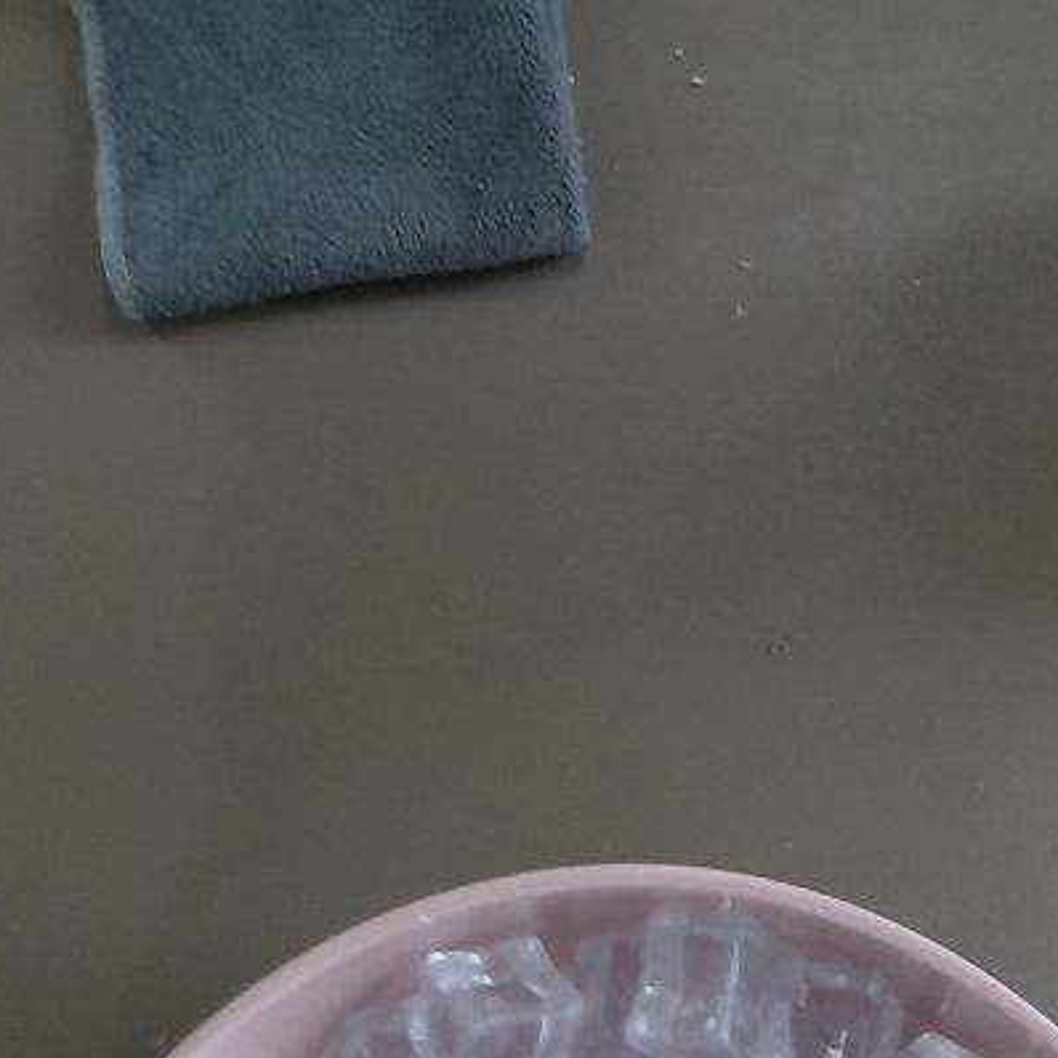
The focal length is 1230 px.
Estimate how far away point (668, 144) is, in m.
0.327
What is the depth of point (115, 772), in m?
0.296
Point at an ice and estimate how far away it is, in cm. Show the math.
Position in the image: (721, 982)
Opposite edges: (642, 979), (792, 1002)
Size in the image = √((792 − 642)² + (1002 − 979)²) = 152 px
Real size ≈ 2.5 cm
Distance from the camera = focal length × real size ÷ size in the image = 1230 × 2.5 ÷ 152 = 20.2 cm
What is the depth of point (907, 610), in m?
0.300
